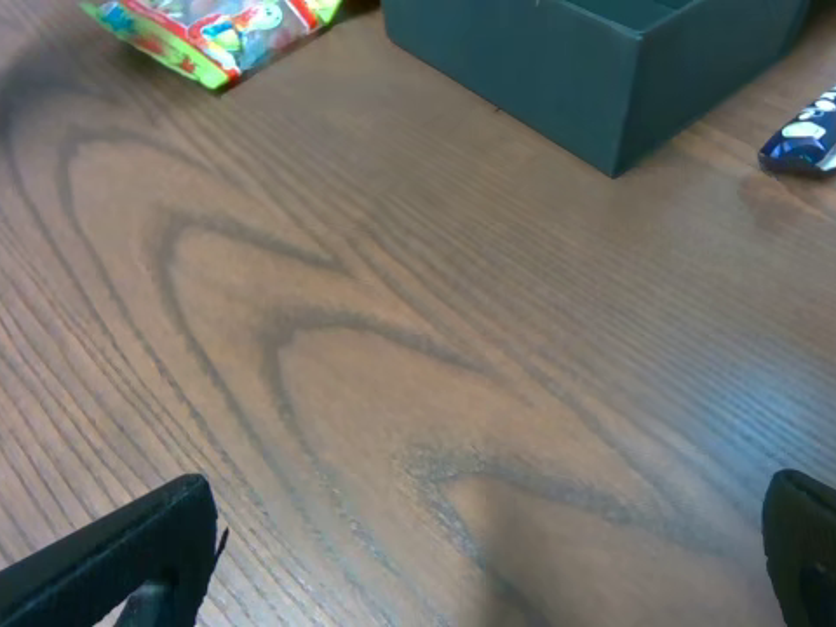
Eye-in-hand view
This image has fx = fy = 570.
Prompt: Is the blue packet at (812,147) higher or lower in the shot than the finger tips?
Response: higher

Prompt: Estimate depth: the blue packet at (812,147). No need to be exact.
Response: 281 mm

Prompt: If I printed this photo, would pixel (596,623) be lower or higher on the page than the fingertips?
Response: lower

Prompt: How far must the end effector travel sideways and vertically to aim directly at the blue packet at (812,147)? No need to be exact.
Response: 165 mm to the right and 29 mm up

